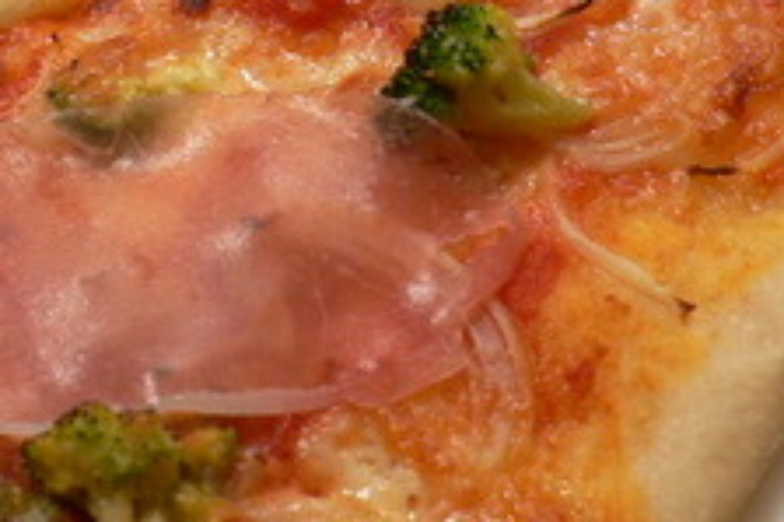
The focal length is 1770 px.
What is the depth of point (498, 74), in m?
0.36
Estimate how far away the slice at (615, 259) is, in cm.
34.6
